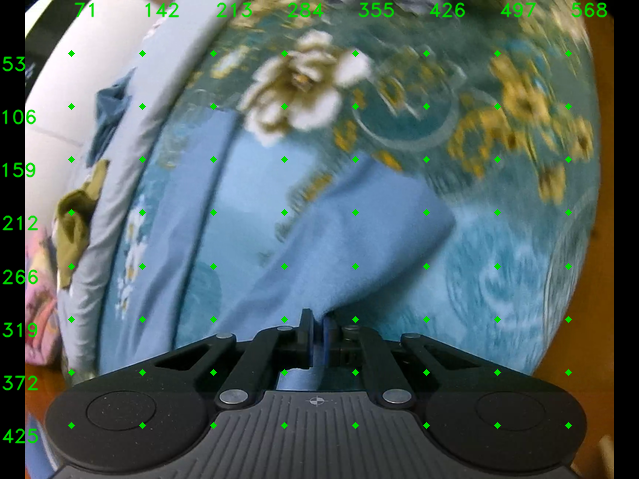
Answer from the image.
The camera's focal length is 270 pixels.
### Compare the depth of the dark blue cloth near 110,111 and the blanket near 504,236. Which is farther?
The dark blue cloth.

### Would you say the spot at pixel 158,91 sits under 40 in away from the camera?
Yes.

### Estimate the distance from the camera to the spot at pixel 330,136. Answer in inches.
8.9 in.

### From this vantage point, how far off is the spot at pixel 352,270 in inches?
5.7 in.

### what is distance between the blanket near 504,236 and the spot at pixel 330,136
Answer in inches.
6.4 in.

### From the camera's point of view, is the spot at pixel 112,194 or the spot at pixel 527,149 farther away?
The spot at pixel 112,194.

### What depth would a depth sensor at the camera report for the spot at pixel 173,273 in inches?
12.3 in.

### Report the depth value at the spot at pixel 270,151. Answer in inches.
10.3 in.

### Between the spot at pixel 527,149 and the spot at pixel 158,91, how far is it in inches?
23.1 in.

